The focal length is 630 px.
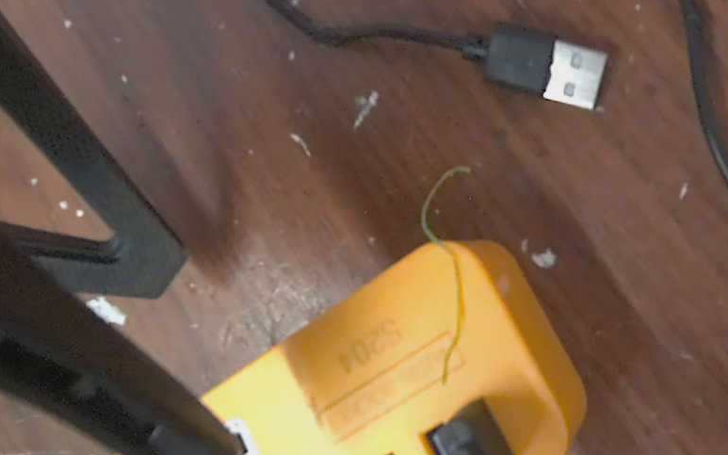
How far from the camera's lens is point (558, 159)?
0.14 meters

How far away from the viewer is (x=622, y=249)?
139mm

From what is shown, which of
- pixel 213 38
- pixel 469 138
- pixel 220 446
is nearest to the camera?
pixel 220 446

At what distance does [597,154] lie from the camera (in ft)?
0.47

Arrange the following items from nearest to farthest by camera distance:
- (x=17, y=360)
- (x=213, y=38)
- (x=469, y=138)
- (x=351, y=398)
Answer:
(x=17, y=360) → (x=351, y=398) → (x=469, y=138) → (x=213, y=38)

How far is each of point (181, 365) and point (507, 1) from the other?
126 mm

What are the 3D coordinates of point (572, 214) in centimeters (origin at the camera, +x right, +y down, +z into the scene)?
(5.0, -0.3, 14.4)

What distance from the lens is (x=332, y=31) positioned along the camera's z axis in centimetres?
16.6

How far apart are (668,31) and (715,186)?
35 millimetres

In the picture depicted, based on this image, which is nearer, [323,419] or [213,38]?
[323,419]

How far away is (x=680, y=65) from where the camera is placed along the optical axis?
0.14m

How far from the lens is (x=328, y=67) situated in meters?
0.17

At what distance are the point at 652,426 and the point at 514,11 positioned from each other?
97mm

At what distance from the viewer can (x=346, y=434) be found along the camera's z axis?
0.13 metres

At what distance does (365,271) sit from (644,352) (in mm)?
71

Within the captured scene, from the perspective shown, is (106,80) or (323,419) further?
(106,80)

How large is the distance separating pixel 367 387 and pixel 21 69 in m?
0.09

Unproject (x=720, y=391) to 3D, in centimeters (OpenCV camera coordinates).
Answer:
(8.0, 3.4, 13.0)

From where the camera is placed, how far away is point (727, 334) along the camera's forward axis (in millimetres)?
130

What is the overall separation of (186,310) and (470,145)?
9.1cm

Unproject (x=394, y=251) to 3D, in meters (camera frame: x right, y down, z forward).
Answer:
(0.009, 0.006, 0.161)

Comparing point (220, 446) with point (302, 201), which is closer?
point (220, 446)

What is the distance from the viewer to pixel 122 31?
19.7 centimetres
